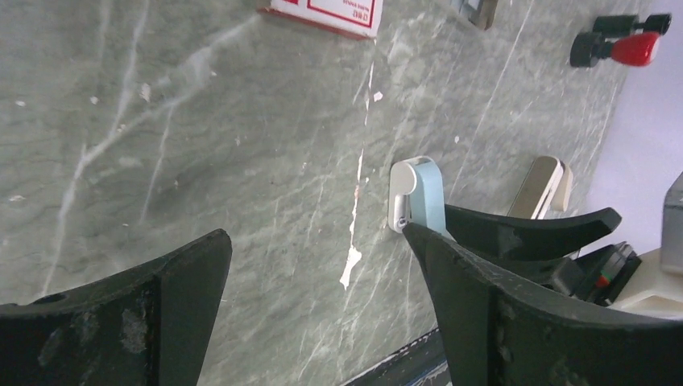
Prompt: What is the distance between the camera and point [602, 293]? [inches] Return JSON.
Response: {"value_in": 7.0}

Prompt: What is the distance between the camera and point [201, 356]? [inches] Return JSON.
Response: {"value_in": 4.6}

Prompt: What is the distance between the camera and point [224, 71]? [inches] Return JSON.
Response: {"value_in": 6.8}

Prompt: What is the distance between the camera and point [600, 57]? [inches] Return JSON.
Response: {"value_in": 16.1}

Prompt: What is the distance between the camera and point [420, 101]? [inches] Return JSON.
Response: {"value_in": 10.7}

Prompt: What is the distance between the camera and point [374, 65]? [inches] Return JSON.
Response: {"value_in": 9.1}

